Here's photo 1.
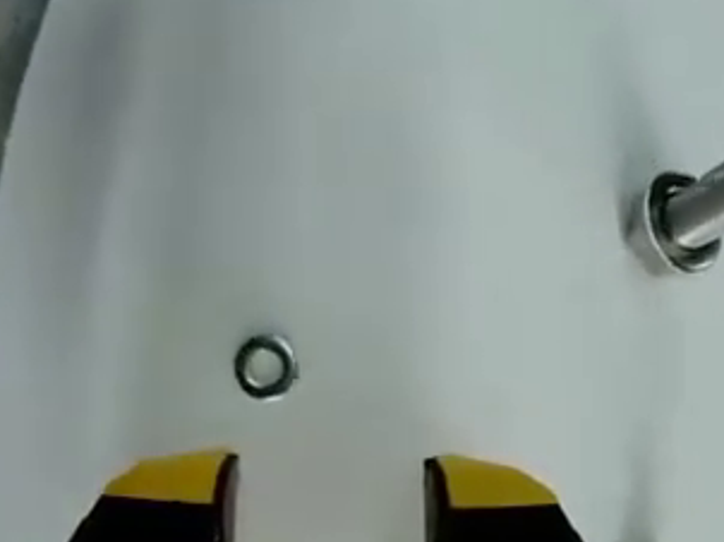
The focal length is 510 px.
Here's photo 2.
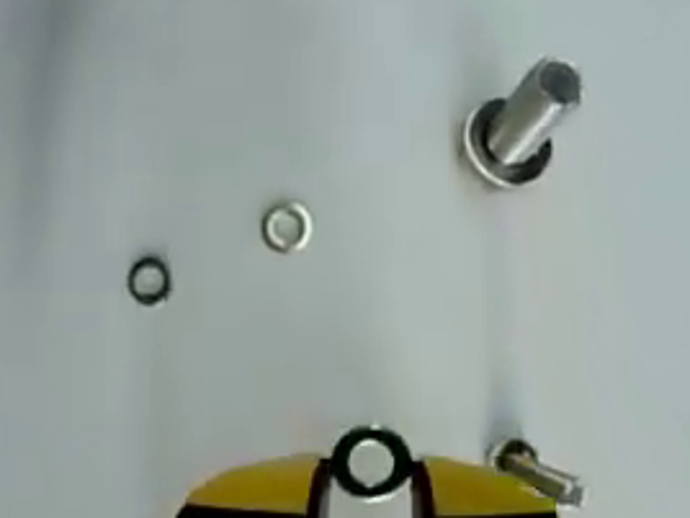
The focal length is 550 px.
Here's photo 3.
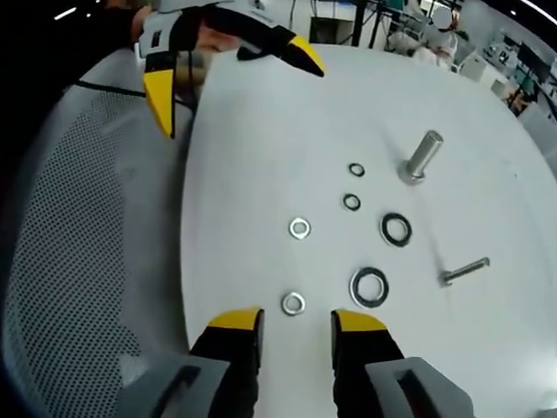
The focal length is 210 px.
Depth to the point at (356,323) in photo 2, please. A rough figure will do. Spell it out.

twenty centimetres

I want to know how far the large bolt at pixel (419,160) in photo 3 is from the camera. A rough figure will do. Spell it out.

eighteen centimetres

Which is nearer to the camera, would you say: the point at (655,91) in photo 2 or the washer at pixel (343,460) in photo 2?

the washer at pixel (343,460) in photo 2

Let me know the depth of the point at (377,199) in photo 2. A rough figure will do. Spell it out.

twenty-one centimetres

